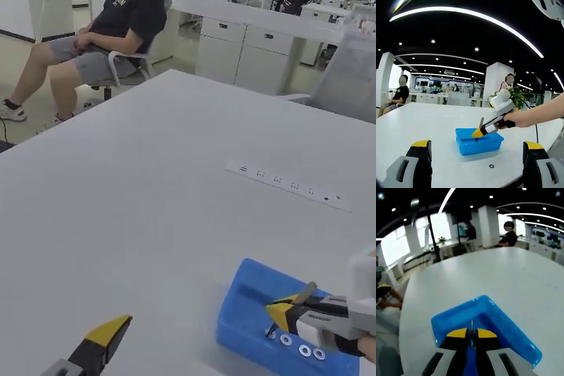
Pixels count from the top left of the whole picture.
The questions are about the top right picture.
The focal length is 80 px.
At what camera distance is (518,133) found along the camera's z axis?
400 millimetres

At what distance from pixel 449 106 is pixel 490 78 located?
2834mm

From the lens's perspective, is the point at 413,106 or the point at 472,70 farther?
the point at 472,70

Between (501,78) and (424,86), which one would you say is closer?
(501,78)

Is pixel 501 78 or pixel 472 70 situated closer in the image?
pixel 501 78

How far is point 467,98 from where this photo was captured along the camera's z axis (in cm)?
194.9

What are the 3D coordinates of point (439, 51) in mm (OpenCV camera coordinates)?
(-1391, -1915, 3135)

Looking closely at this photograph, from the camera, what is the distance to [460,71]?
4.975 metres

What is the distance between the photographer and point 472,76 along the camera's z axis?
502.7cm

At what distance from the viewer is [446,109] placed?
0.876 meters

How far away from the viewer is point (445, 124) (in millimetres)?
471

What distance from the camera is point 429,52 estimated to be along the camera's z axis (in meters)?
3.162

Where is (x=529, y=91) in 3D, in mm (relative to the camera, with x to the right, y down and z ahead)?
(3565, -217, 4035)

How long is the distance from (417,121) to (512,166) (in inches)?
21.26

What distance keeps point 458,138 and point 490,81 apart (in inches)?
138.28

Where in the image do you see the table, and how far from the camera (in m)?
(426, 121), 0.466 m

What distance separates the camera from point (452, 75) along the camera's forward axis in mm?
5008
